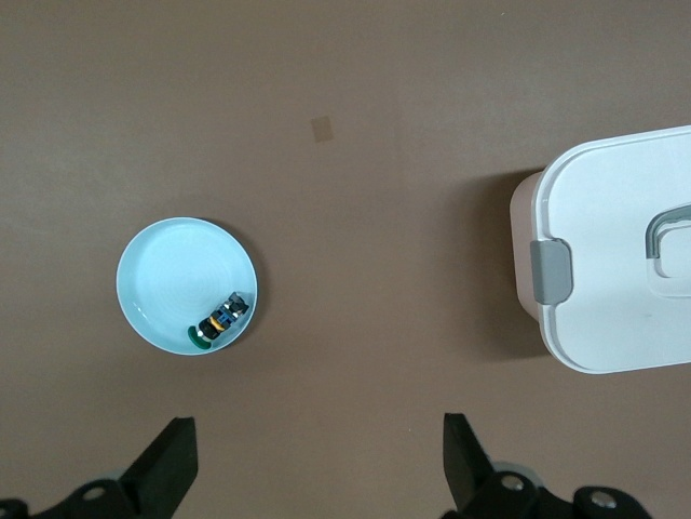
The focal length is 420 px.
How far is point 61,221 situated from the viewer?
55.3 cm

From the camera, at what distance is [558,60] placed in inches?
20.84

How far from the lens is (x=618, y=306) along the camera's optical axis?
0.423 meters

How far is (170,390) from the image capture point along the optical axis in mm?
591

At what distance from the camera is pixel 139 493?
0.367 feet

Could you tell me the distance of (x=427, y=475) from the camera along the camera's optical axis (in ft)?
2.016

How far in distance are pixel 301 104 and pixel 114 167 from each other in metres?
0.258

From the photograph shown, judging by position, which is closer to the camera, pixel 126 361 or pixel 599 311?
pixel 599 311

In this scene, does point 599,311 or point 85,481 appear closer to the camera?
point 599,311

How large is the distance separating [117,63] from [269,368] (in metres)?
0.444

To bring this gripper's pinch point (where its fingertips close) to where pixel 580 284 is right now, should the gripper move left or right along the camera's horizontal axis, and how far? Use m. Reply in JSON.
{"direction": "right", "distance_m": 0.244}

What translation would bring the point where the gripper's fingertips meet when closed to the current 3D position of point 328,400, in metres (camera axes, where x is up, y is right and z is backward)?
(-0.132, -0.018, -0.431)

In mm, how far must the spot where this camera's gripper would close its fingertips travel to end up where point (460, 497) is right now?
60

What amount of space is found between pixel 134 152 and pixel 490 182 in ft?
1.536

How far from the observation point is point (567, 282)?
41.8 cm

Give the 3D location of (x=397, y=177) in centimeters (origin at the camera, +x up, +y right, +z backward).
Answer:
(11.3, 6.4, -55.0)

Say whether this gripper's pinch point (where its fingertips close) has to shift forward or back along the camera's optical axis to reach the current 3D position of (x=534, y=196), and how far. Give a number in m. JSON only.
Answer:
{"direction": "forward", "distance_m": 0.251}

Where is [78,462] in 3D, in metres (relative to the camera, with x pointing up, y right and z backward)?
(-0.289, -0.396, -0.606)

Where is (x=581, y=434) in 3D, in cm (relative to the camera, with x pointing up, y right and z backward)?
(-24.8, 34.0, -60.7)

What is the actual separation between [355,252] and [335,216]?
55 mm

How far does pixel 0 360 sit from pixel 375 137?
603 millimetres

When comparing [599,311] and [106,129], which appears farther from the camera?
[106,129]

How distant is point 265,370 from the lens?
0.588 m

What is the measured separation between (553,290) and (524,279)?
8.3 cm

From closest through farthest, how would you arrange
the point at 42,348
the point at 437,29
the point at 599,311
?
the point at 599,311 < the point at 437,29 < the point at 42,348

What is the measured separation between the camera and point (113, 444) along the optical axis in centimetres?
60.3

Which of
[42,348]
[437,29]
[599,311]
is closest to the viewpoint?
[599,311]
